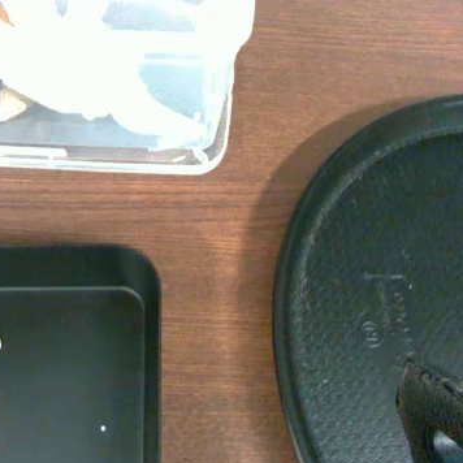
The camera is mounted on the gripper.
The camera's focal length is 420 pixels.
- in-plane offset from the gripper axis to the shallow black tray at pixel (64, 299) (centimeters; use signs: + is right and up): (-7.6, -6.8)
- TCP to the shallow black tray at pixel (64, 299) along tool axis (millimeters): 131
